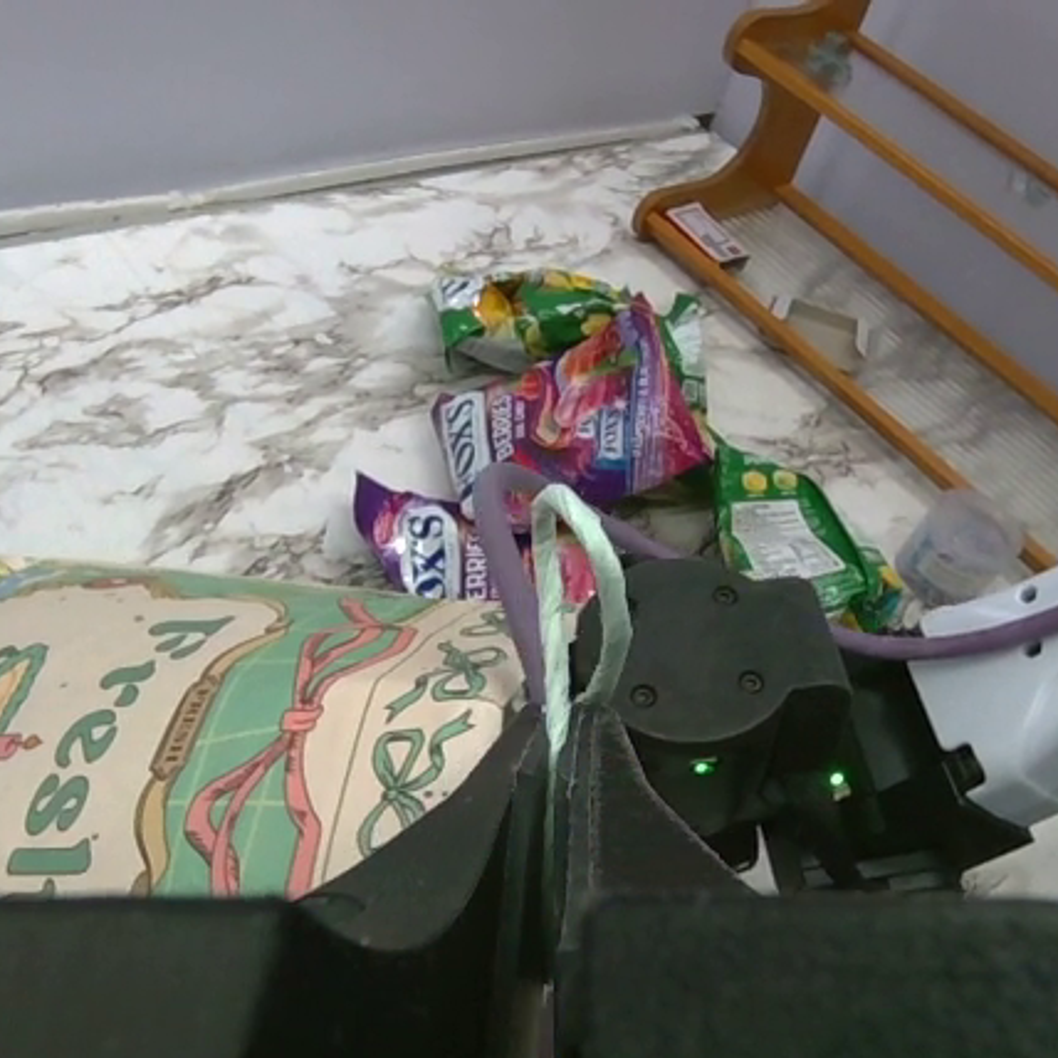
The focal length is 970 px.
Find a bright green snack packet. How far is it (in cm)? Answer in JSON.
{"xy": [779, 530], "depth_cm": 53.6}
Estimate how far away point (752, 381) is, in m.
0.709
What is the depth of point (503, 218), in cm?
75.4
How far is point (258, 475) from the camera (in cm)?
53.3
